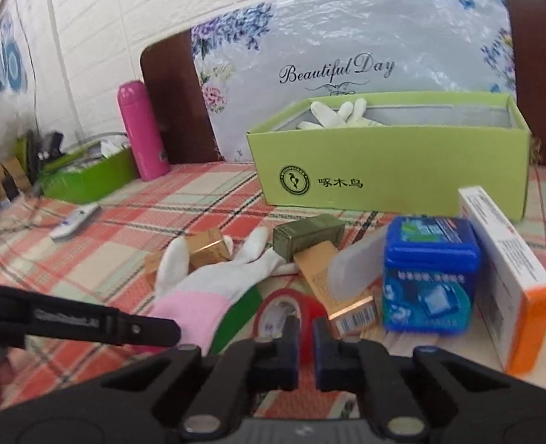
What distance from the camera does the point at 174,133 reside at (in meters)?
0.665

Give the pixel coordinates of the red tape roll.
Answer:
[284, 311]

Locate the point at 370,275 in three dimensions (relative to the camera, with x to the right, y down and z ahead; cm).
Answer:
(5.7, 3.2, 19.8)

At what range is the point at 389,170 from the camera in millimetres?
303

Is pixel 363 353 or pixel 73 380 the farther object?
pixel 73 380

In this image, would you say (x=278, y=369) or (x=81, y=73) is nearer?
(x=278, y=369)

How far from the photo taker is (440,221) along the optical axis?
0.645 feet

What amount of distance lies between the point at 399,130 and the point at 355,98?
182 millimetres

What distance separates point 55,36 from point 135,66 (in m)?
0.407

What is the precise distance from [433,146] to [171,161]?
574 millimetres

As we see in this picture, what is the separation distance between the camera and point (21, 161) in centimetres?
101.4

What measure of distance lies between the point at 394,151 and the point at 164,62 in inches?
19.80

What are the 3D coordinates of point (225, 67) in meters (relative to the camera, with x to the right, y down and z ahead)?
(-0.081, -0.251, 0.523)

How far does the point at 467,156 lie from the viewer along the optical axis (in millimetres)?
254

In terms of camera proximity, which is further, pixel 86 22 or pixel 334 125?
pixel 86 22

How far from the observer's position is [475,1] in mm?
299

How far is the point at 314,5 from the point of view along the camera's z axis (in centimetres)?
40.7

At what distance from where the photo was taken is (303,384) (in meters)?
0.186
